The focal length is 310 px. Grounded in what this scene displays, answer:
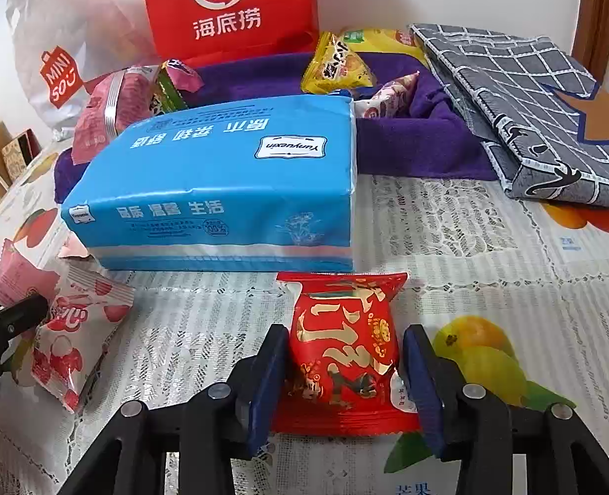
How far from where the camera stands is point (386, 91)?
20.6 centimetres

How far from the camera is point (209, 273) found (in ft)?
0.510

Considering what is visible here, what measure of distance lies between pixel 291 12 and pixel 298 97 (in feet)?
0.814

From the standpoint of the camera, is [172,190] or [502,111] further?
[502,111]

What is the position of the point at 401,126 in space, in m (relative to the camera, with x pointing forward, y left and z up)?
(0.169, -0.057, 0.074)

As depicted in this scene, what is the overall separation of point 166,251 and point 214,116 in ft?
0.236

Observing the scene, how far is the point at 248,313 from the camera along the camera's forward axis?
5.40 inches

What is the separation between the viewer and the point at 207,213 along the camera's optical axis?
11.7 cm

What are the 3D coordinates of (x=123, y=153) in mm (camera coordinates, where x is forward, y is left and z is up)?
(139, 99, 50)

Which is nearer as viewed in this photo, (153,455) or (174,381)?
(153,455)

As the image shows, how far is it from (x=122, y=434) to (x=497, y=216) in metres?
0.203

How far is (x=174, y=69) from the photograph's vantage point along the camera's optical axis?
0.825 ft

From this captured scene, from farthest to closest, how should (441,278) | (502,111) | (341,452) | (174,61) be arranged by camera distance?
(174,61) → (502,111) → (441,278) → (341,452)

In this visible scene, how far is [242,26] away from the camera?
30.7 cm

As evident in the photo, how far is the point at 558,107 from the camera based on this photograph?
221mm

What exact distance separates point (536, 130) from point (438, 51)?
13.8 centimetres

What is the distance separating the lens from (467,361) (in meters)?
0.107
